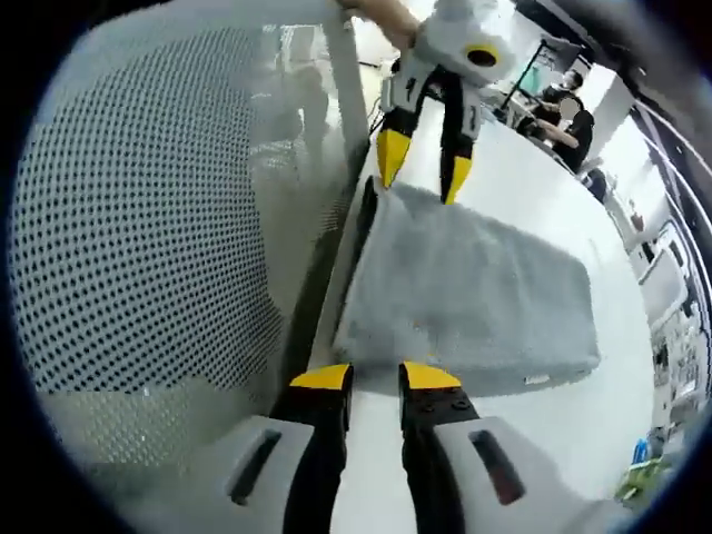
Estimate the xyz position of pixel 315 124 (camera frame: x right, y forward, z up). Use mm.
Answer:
(-43, 166, 110)

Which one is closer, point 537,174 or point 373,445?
point 373,445

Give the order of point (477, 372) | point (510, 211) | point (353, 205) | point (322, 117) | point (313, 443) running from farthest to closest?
point (510, 211) > point (353, 205) > point (322, 117) > point (477, 372) > point (313, 443)

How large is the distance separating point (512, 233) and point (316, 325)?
0.253 m

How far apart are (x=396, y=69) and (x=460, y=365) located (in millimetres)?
242

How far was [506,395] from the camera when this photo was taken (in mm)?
149

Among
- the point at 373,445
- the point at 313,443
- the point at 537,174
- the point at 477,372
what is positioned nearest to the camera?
the point at 313,443

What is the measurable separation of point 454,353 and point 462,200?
0.608ft

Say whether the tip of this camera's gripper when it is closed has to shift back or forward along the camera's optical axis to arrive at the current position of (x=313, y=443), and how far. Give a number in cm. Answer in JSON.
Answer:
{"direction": "back", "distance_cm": 8.0}

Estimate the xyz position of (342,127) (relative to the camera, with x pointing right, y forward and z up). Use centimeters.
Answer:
(-2.6, 20.9, 13.3)

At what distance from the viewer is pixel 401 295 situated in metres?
0.170

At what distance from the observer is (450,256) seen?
0.665 feet

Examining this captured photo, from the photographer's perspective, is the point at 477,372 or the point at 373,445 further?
the point at 477,372

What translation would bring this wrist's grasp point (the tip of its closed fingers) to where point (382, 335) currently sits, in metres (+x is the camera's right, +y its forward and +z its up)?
(-0.002, 0.022, 0.005)

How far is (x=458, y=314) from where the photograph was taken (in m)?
0.173

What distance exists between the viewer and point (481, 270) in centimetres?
20.3

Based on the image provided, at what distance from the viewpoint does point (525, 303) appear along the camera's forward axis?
205 mm

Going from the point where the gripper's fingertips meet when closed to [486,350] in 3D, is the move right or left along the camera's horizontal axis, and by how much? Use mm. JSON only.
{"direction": "right", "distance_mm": 85}

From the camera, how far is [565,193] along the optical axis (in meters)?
0.480

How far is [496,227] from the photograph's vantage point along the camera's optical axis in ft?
0.810

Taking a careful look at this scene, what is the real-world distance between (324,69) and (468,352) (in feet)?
0.894

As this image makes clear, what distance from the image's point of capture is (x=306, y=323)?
0.158 metres

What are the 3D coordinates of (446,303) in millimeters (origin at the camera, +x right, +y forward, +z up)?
(62, 176, -34)

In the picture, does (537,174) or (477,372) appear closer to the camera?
(477,372)

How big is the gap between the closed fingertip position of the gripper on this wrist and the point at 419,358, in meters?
0.034

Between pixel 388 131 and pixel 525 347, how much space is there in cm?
22.8

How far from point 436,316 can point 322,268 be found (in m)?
0.095
